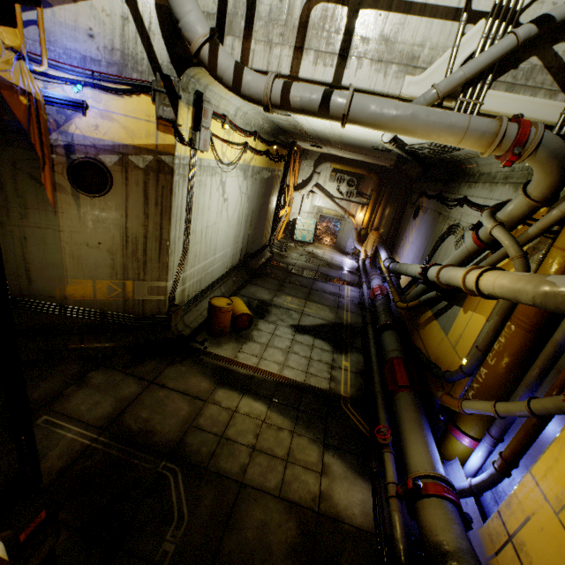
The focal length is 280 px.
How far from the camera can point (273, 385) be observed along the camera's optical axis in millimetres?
7957

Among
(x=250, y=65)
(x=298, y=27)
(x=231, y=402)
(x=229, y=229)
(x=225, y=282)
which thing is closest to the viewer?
(x=298, y=27)

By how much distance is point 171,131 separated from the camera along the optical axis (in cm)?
641

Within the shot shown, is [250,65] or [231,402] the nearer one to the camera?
[250,65]

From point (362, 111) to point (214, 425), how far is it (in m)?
7.06

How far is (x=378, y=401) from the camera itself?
786 cm

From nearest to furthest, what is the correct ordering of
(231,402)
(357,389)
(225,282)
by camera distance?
(231,402) < (357,389) < (225,282)

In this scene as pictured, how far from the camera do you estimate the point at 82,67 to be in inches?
214

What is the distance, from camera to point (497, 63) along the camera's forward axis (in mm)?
4676

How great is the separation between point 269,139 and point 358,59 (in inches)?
338

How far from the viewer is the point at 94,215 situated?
6.56 metres

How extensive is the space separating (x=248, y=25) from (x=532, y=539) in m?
9.88

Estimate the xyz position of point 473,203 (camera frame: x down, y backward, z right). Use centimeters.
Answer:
(-253, -906, 613)

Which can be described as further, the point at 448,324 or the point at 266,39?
the point at 448,324

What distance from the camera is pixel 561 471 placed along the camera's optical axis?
4117mm

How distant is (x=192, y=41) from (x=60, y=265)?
5.61 metres

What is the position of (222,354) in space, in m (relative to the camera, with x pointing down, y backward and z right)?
(2.22, -8.72, -1.84)

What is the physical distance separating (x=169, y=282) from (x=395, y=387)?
7.05m

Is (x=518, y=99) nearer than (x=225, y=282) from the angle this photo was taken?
Yes

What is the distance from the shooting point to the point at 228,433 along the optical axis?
630cm

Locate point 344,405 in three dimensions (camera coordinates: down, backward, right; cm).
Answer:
(341, -781, 172)

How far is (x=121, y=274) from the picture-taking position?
732cm

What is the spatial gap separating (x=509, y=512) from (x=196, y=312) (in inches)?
364
